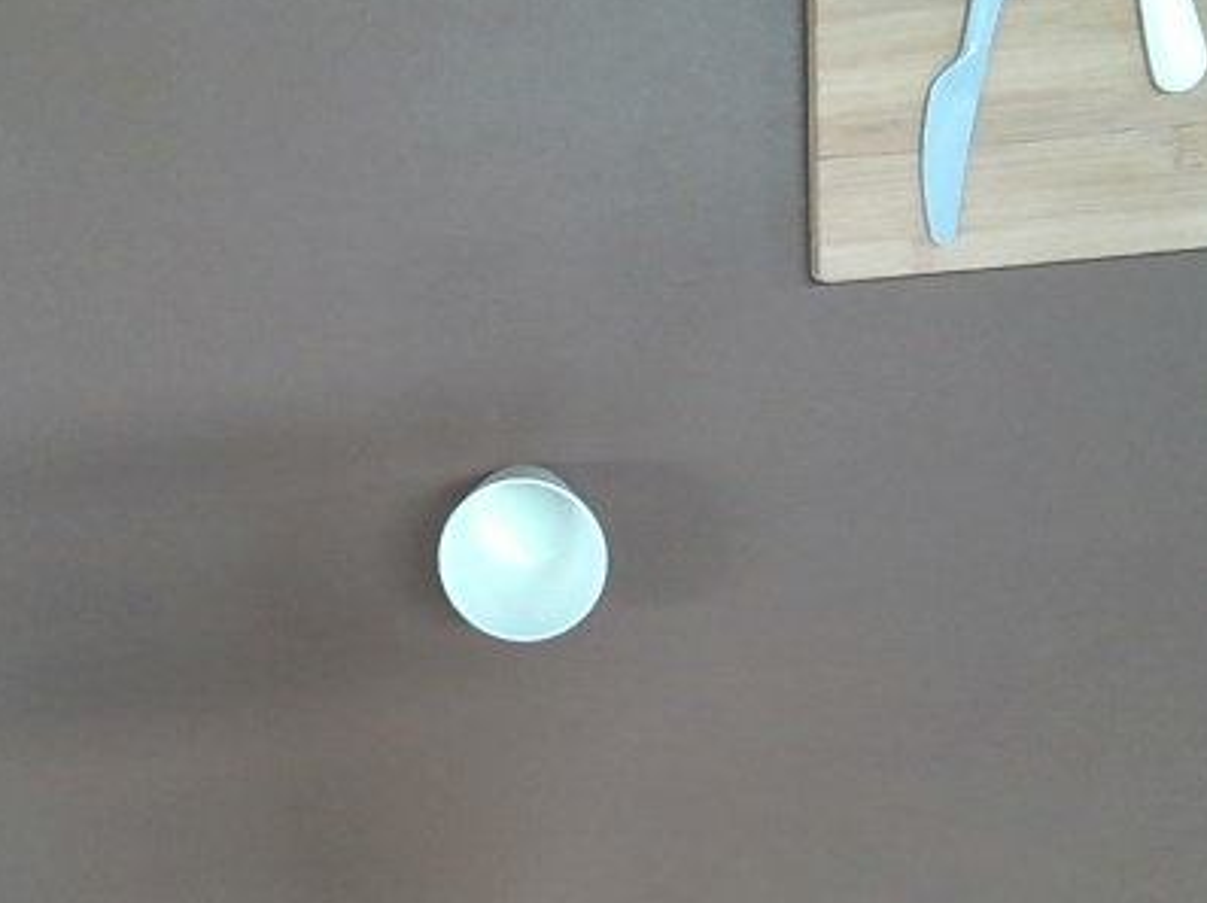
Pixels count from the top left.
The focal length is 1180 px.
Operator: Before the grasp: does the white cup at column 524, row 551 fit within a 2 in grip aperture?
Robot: No
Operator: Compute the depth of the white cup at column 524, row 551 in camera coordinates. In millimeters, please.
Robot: 574
